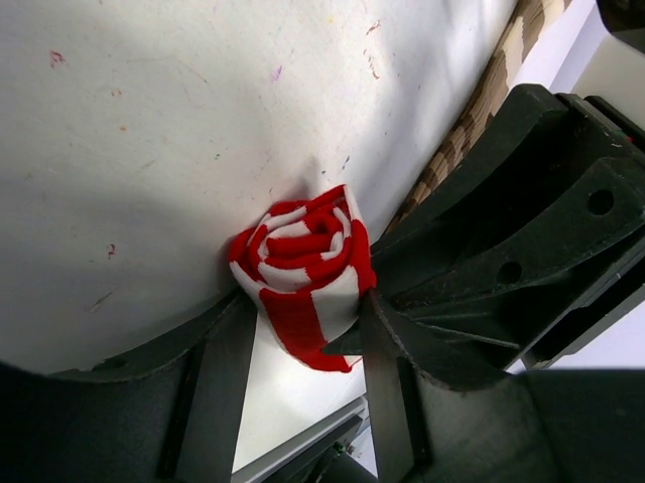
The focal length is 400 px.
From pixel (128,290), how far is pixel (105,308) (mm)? About 7 mm.
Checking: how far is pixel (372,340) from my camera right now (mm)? 110 mm.
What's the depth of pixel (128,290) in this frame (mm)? I'd say 102 mm.
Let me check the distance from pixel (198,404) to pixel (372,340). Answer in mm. Close to 50 mm.
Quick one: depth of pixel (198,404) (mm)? Maybe 82 mm.
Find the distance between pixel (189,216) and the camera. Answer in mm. 109 mm or so.
